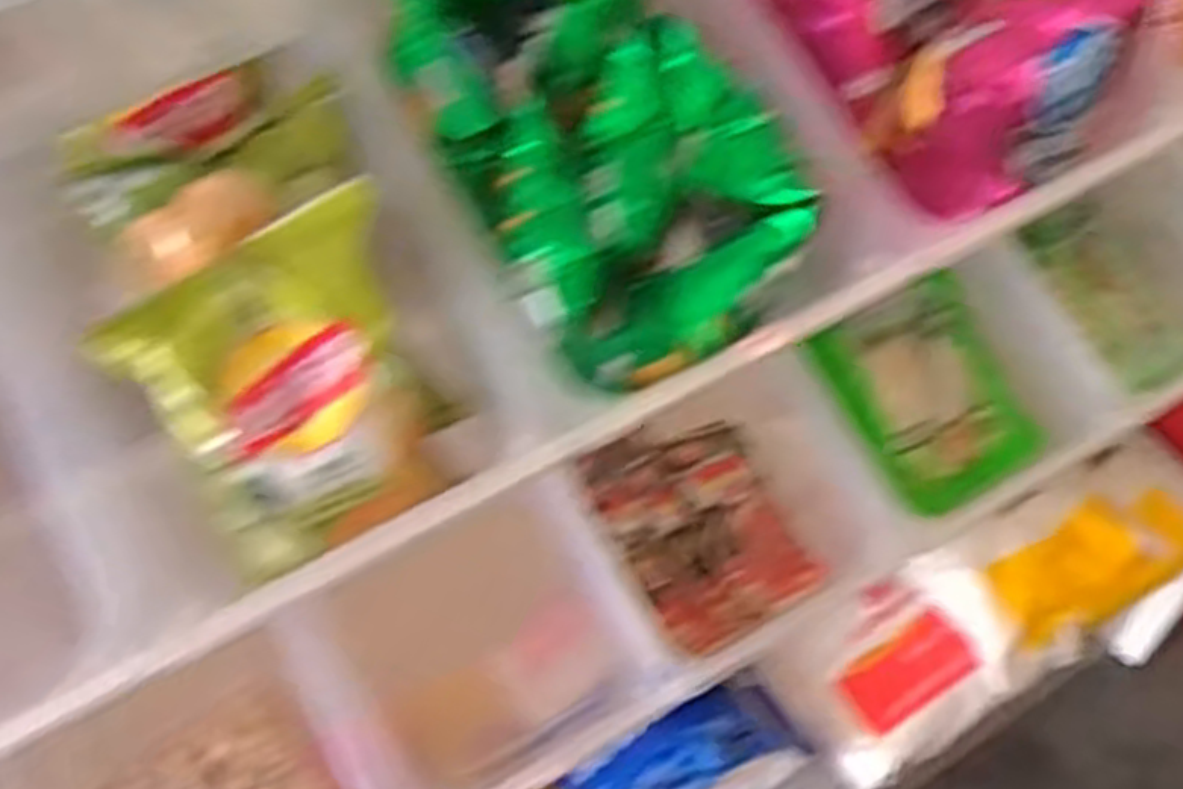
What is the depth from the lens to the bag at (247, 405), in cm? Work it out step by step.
Edge pixels: (85, 350), (370, 186)
True size parallel to the image plane ~ 15.2 cm
Size in pixels = sqrt((370 - 85)**2 + (350 - 186)**2) = 329 px
Focal length ~ 1160 px
Distance = focal length * true size / size in pixels = 1160 * 15.2 / 329 = 53.6 cm
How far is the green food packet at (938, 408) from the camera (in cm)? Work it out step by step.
Edge pixels: (875, 304), (980, 495)
True size parallel to the image plane ~ 17.4 cm
Size in pixels = sqrt((980 - 875)**2 + (495 - 304)**2) = 218 px
Distance = focal length * true size / size in pixels = 1160 * 17.4 / 218 = 92.6 cm
